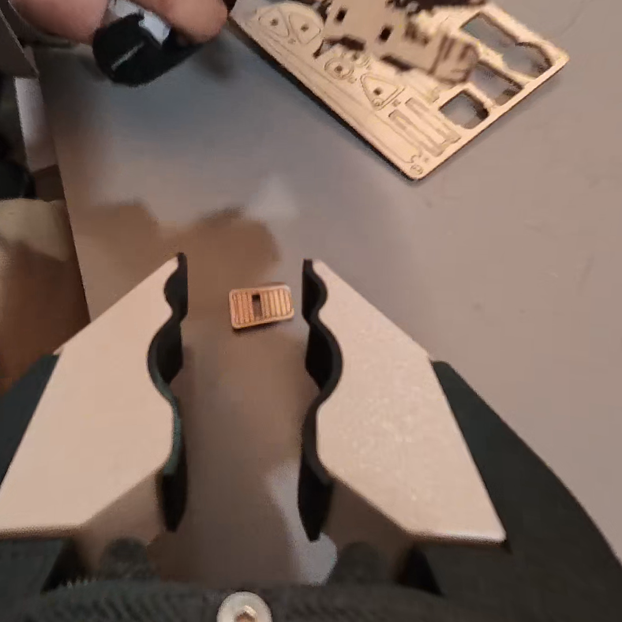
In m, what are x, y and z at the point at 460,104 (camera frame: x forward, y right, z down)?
(0.210, 0.062, -0.090)

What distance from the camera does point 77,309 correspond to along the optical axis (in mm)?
283

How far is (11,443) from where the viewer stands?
69 millimetres

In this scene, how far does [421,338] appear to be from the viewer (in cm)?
17.0

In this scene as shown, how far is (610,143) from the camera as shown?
20.5cm

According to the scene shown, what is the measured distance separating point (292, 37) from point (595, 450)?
0.663ft

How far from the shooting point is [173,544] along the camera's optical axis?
141 mm

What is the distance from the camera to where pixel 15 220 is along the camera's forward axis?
0.292 metres

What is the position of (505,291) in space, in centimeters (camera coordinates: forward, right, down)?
(17.9, 6.8, -0.8)

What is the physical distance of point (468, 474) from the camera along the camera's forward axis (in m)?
0.075

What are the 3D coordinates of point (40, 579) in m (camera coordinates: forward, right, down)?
(0.054, -0.034, 0.033)

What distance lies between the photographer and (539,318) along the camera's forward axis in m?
0.175

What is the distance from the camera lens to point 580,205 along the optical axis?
193 mm
